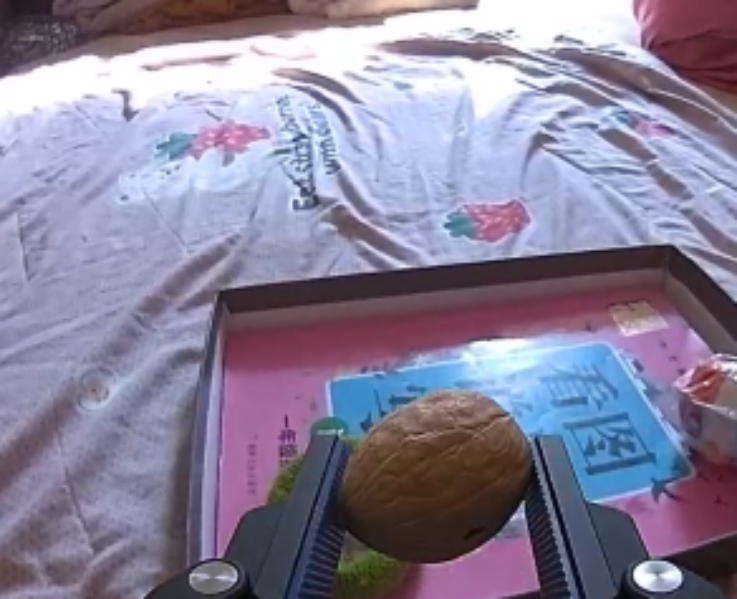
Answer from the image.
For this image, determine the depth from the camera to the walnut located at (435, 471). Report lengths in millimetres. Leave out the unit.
100
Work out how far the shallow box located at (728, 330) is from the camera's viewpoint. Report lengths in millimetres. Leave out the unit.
350
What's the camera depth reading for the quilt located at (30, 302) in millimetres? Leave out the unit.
422
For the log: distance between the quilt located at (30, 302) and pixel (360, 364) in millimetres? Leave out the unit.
247
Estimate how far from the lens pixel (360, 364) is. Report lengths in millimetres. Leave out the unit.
368
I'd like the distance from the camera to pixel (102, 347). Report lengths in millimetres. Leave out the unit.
377
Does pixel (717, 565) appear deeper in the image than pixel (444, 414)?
yes
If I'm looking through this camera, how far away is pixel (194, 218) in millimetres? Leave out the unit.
508
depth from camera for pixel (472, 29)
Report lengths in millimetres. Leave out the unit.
1021
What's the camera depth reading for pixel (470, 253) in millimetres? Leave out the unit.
468
